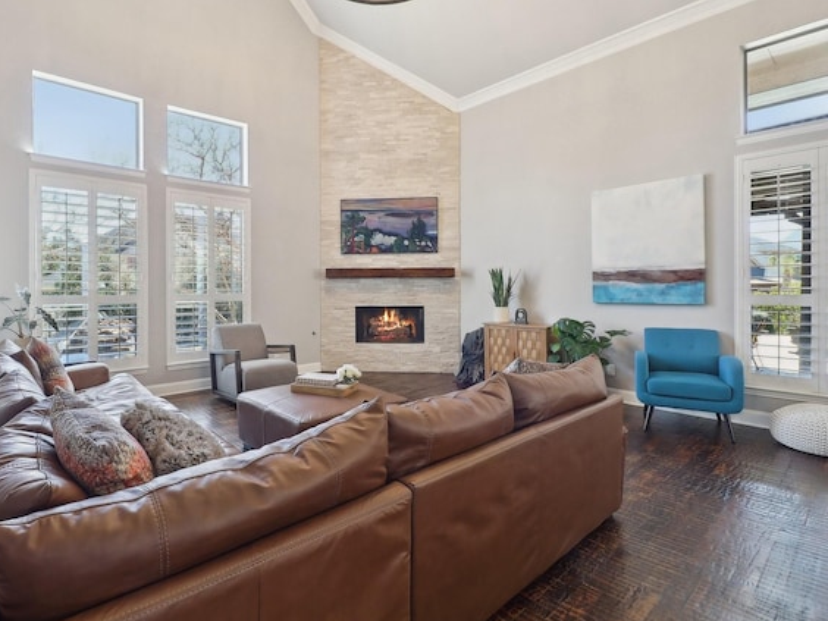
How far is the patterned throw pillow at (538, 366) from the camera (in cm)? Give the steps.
Edges: (507, 365), (561, 368)
Physical size ≈ 30.4 cm
Apparent size = √((561 − 507)² + (368 − 365)²) = 54 px
Focal length ≈ 460 px
Depth = focal length × physical size ÷ apparent size = 460 × 30.4 ÷ 54 = 259.0 cm
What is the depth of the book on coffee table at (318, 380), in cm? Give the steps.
Edges: (295, 378), (337, 380)
Physical size ≈ 32.1 cm
Apparent size = √((337 − 295)² + (380 − 378)²) = 42 px
Depth = focal length × physical size ÷ apparent size = 460 × 32.1 ÷ 42 = 351.6 cm
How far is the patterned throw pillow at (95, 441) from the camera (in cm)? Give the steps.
Edges: (55, 389), (144, 483)
Physical size ≈ 34.5 cm
Apparent size = √((144 − 55)² + (483 − 389)²) = 129 px
Depth = focal length × physical size ÷ apparent size = 460 × 34.5 ÷ 129 = 123.0 cm
